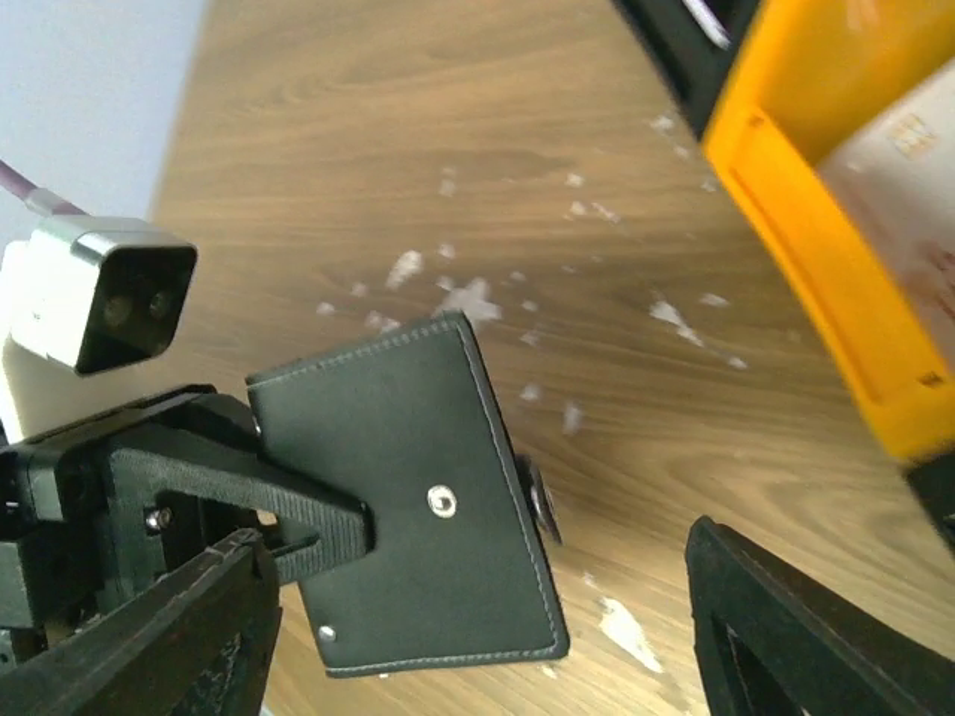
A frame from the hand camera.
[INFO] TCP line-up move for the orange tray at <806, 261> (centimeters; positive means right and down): [9.7, -2.2]
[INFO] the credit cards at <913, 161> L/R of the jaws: right
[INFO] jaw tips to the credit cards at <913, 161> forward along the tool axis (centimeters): 11.7
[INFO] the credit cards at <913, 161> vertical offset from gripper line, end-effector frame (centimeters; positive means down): -4.8
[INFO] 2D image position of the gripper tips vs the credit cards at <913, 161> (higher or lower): lower
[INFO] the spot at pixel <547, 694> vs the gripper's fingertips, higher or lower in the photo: lower
